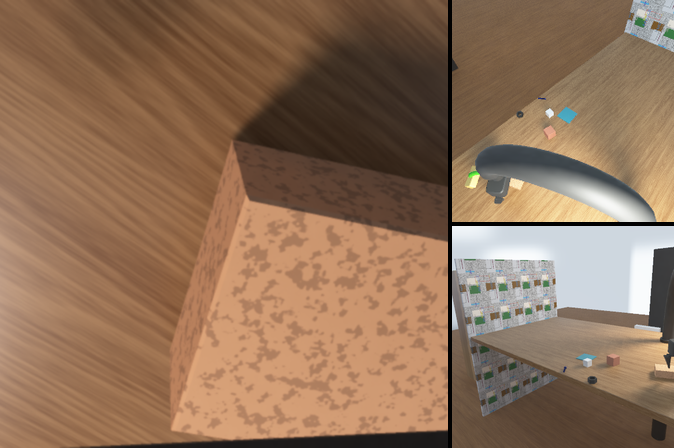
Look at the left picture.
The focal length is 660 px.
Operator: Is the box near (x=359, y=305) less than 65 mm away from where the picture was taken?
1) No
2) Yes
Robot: 1
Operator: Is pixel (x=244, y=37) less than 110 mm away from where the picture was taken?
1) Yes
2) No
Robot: 2
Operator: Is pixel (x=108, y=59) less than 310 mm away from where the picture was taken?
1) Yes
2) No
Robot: 1
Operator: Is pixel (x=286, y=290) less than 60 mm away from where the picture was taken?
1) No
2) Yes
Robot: 1
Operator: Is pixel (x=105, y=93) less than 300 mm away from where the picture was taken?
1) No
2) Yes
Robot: 2
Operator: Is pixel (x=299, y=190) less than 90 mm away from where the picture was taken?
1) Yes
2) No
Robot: 2
